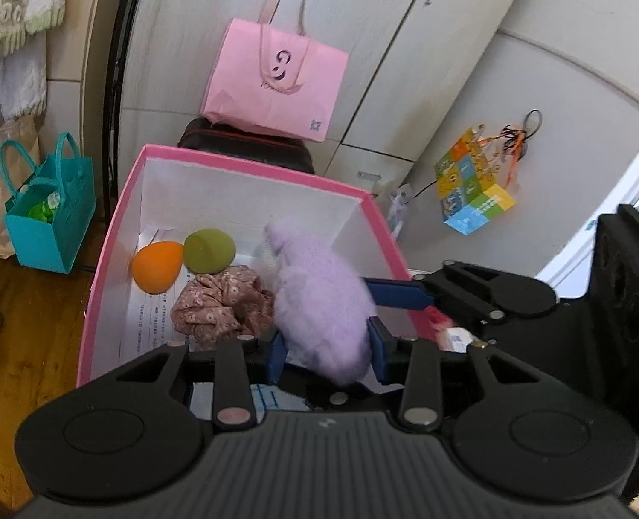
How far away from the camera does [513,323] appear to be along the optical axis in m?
0.135

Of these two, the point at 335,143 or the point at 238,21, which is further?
the point at 335,143

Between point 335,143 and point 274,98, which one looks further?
point 335,143

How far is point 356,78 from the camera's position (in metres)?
0.826

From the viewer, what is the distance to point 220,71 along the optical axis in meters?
0.610

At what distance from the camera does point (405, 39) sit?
2.454 ft

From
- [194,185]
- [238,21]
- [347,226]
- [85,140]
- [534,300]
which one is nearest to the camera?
[534,300]

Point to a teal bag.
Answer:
(50,216)

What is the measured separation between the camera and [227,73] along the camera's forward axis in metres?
0.617

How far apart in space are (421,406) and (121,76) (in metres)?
0.949

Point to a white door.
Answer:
(635, 217)

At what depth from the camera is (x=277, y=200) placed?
0.274 meters

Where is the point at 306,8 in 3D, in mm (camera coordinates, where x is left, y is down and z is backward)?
(36, -636, -623)

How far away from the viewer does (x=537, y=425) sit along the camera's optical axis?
1.94 inches

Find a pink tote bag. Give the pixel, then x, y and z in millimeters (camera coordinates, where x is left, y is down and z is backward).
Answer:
(276, 82), at (104, -418, -669)

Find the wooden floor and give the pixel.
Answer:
[31,327]

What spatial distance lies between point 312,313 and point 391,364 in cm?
4.8

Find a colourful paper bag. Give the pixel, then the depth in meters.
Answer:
(474, 195), 0.760 meters

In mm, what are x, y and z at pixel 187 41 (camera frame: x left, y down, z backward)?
(334, -541, -606)

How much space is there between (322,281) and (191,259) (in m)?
0.153

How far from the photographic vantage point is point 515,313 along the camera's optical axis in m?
0.139

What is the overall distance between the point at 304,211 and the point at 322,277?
0.470ft
